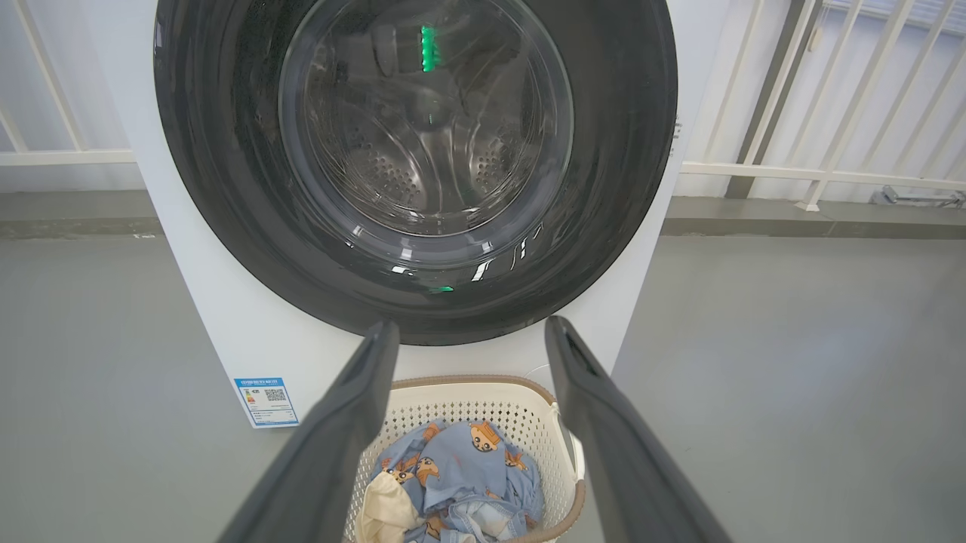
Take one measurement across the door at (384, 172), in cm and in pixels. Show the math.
Real size ≈ 46.6 cm
Opposite edges: (180, 172), (662, 172)
Apparent size = 662 - 180 = 482 px
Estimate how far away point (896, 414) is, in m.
0.680
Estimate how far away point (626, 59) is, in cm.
32.8
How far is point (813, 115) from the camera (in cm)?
132.6
